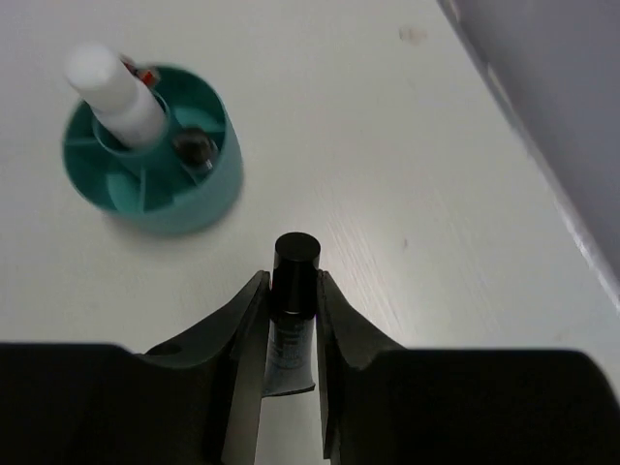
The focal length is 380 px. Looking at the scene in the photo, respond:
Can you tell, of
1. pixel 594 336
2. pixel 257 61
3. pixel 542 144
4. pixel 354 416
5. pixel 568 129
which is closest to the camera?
pixel 354 416

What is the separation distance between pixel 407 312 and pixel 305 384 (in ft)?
0.81

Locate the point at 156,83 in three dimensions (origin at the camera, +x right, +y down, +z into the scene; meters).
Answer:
(-0.143, -0.143, 0.349)

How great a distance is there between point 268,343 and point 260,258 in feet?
0.82

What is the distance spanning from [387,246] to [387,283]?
0.126 ft

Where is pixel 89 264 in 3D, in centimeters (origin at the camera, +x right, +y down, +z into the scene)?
(-23.6, 2.8, 40.2)

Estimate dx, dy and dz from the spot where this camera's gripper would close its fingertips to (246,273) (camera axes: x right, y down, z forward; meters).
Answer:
(-0.060, 0.020, 0.244)

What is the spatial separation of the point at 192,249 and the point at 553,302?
372 millimetres

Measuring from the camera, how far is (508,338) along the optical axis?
0.37 meters

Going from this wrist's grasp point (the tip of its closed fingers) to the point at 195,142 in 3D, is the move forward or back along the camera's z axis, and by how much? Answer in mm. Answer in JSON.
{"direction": "forward", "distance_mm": 151}

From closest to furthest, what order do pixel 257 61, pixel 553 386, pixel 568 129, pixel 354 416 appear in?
1. pixel 553 386
2. pixel 354 416
3. pixel 568 129
4. pixel 257 61

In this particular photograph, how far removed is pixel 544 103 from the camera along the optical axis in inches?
15.93

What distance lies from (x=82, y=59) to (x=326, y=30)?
0.32 m

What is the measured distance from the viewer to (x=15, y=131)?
0.45m

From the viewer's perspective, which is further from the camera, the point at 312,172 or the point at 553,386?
the point at 312,172

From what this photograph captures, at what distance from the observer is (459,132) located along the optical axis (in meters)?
0.43

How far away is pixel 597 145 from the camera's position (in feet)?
1.19

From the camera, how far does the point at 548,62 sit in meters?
0.38

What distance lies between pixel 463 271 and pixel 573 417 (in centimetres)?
38.1

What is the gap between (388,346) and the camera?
3.08 inches

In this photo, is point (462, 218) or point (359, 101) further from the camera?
point (359, 101)

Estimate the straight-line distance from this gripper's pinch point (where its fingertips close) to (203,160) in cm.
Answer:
19.9

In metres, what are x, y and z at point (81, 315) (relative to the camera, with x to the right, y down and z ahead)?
(-0.236, 0.079, 0.388)

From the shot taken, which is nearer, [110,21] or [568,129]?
[568,129]

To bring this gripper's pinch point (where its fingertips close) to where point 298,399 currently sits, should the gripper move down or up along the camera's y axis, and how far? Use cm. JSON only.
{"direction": "down", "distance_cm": 13.7}

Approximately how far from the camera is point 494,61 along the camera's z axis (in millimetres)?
454

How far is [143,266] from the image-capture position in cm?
39.9
